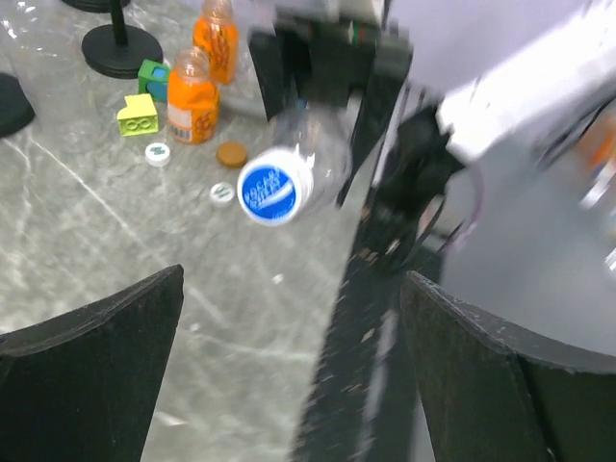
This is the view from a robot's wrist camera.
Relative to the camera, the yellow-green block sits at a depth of 19 inches.
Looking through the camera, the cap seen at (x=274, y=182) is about 6 inches away.
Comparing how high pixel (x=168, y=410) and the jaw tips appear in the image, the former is lower.
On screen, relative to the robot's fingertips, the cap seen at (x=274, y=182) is higher.
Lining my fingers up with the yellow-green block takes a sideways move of 8 inches left.
